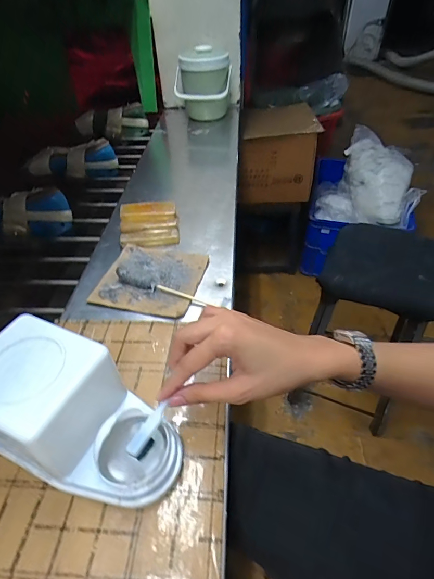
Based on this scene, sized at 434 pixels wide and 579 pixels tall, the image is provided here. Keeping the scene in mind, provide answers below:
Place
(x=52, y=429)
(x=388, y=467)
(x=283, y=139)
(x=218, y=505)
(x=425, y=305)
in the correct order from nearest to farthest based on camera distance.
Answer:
(x=52, y=429), (x=218, y=505), (x=425, y=305), (x=388, y=467), (x=283, y=139)

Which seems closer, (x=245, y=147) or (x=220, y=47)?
(x=220, y=47)

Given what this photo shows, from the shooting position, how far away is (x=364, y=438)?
1128mm

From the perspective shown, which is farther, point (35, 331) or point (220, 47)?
point (220, 47)

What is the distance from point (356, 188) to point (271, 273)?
56.7 cm

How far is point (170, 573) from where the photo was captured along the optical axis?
278 millimetres

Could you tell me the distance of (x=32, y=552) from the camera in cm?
29.0

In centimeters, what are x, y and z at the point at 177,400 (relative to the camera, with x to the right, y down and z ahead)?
(-3.5, 9.9, 31.6)

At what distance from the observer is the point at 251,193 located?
1.439 m

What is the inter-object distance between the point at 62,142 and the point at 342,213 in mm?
1195

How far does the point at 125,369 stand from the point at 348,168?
1684 millimetres

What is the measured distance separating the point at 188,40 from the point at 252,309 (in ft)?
3.251

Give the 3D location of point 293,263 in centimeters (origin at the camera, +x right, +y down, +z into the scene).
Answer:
(37.5, -12.7, 174.3)

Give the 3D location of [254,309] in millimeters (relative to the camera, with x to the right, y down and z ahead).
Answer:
(165, 88, 1553)

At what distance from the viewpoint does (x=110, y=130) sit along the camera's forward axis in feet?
3.555

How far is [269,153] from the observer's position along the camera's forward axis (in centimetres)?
129.5

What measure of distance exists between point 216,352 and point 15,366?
0.563ft

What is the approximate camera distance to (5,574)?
28.0 centimetres

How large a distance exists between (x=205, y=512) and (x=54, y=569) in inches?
4.92

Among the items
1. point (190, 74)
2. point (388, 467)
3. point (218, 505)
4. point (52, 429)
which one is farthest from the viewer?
point (388, 467)

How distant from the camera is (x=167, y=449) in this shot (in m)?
0.316

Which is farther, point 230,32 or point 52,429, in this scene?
point 230,32

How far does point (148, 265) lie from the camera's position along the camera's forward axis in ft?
1.832
